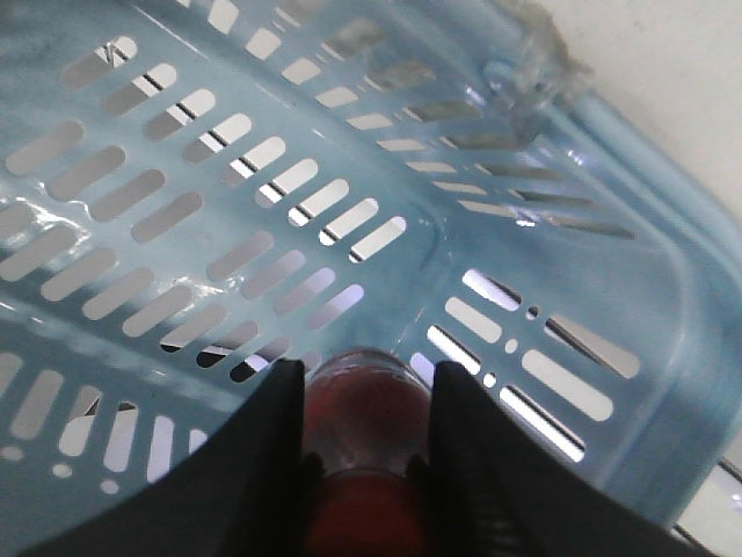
Q: Distance and direction, both horizontal and vertical, from the gripper's aim to the basket?
A: 0.057 m left, then 0.007 m up
B: 0.057 m right, then 0.007 m up
A: A
Q: Along the tool's pointing axis, how far past the tip is the basket?
A: 0.164 m
B: 0.091 m
A: A
